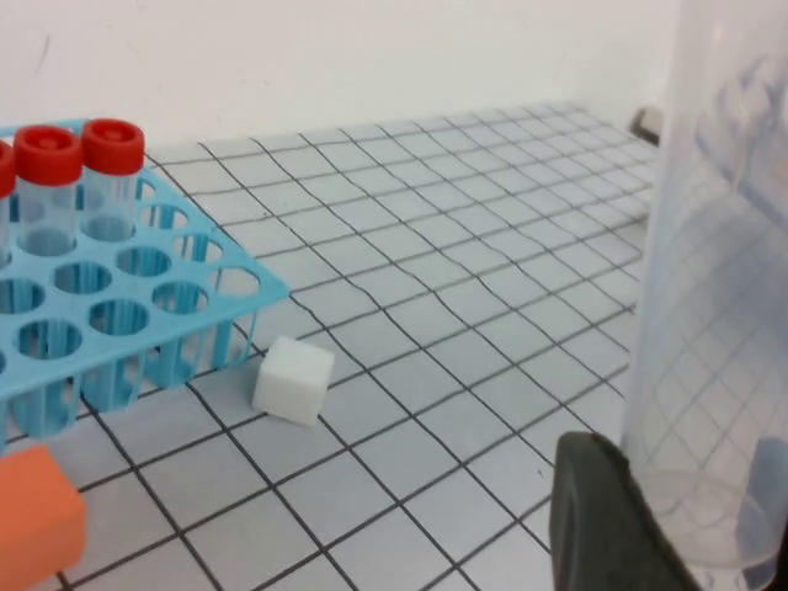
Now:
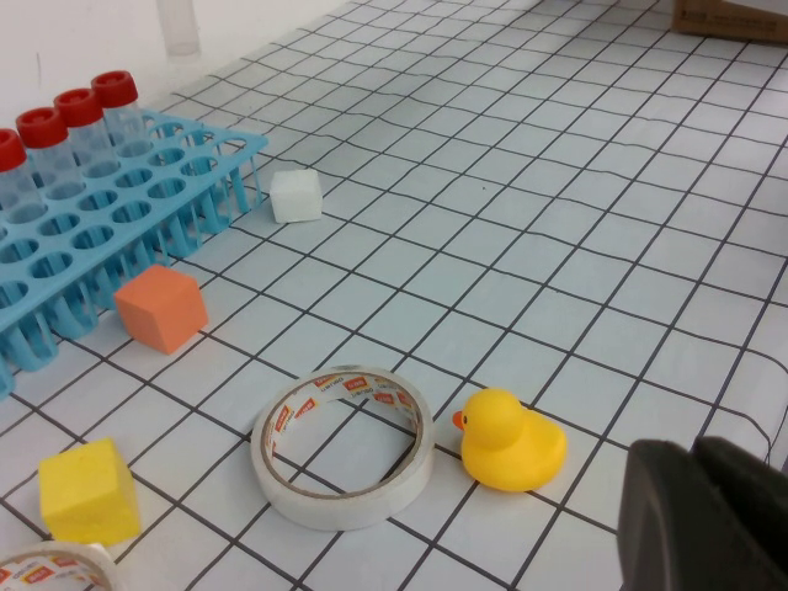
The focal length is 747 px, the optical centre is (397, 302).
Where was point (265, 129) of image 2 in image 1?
[291, 245]
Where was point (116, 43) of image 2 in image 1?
[162, 65]
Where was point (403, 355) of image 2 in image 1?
out of view
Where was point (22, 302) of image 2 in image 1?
out of view
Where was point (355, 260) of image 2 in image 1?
[335, 529]
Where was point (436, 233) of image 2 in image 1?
[460, 528]
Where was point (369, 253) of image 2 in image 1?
[359, 523]
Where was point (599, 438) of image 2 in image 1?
out of view
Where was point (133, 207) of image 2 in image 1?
[56, 330]
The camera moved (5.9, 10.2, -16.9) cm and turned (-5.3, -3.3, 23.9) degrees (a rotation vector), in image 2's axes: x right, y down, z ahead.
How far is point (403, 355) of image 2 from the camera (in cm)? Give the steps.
In image 1: out of view, so can't triangulate
Depth by eye ≈ 44.7 cm
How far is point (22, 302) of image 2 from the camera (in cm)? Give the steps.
In image 1: out of view, so can't triangulate
Depth by eye ≈ 42.7 cm
